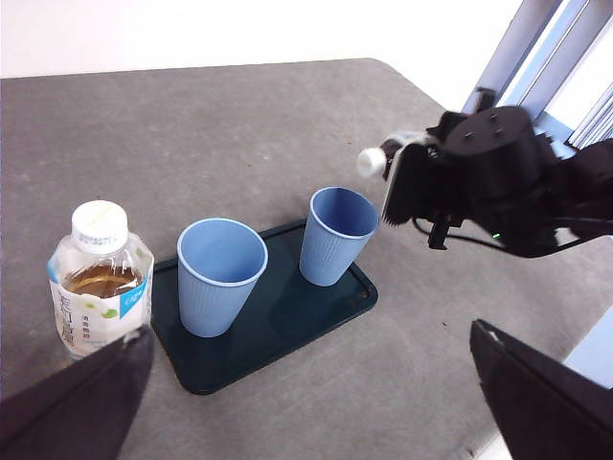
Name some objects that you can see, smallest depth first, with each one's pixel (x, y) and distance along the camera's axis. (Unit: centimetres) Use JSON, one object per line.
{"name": "clear plastic bottle", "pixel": [100, 273], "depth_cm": 27.8}
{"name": "blue plastic cup", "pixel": [221, 261], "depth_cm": 45.6}
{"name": "black tray", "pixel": [283, 311], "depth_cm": 51.4}
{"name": "blue plastic cup", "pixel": [340, 221], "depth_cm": 54.9}

